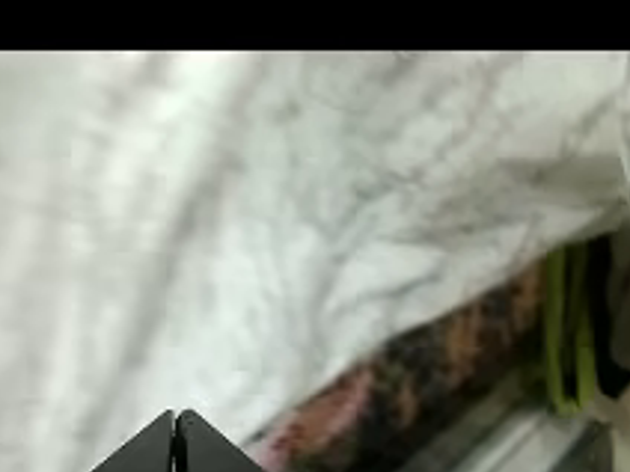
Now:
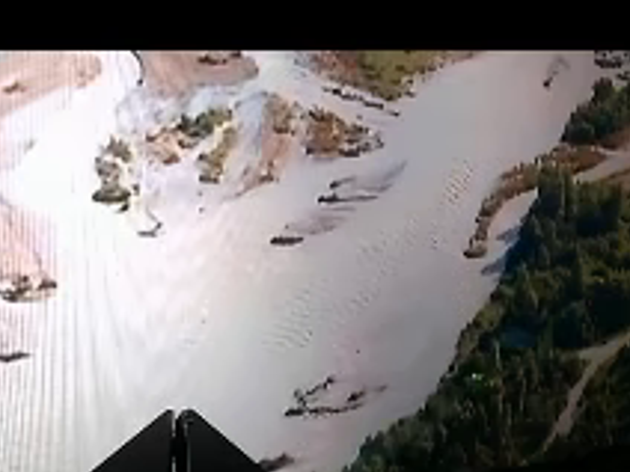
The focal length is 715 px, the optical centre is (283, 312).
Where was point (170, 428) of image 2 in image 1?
on the gripper
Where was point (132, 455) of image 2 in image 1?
on the gripper
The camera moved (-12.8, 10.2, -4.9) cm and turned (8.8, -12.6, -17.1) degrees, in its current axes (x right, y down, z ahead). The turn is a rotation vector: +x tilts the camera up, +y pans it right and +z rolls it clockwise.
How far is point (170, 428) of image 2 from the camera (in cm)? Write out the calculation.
Same point in image 1: it moves with the camera, so can't triangulate
Estimated depth ≈ 14.9 cm
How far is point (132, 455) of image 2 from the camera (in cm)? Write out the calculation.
Same point in image 1: it moves with the camera, so can't triangulate
Estimated depth ≈ 13.2 cm
